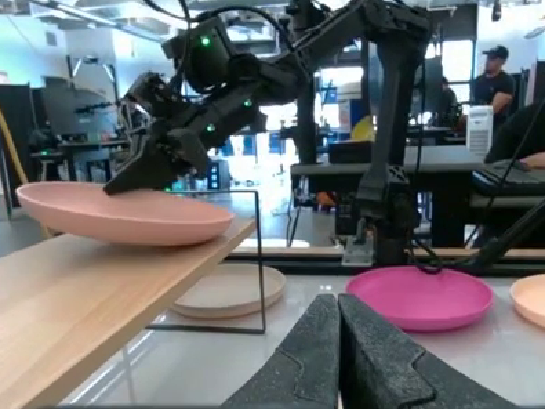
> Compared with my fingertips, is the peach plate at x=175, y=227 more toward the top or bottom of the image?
The peach plate at x=175, y=227 is nearer the top of the image than the fingertips.
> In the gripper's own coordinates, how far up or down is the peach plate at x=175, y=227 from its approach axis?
It's 5.3 cm down.
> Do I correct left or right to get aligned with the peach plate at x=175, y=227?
That's left.
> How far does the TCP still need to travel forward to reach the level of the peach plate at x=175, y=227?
Around 24.1 cm to go.
